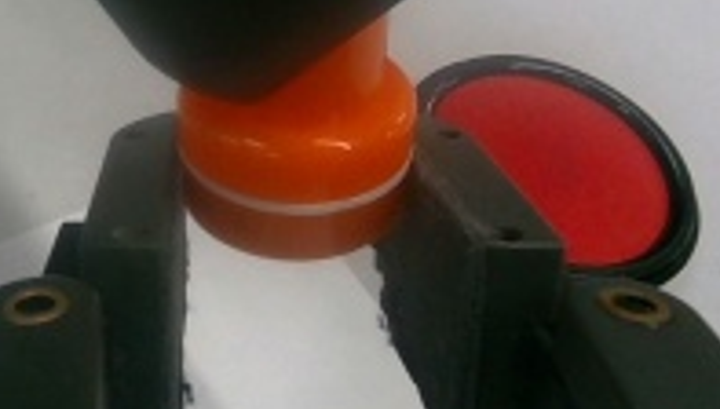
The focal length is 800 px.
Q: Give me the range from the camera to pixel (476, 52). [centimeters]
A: ~22.8 cm
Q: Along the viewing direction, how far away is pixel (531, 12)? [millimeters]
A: ~244 mm
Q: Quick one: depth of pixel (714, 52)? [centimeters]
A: ~25.2 cm
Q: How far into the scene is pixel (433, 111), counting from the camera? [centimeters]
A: ~19.3 cm
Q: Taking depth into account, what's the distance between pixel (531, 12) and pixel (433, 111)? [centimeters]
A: ~7.0 cm
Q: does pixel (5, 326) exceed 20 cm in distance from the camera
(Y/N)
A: N
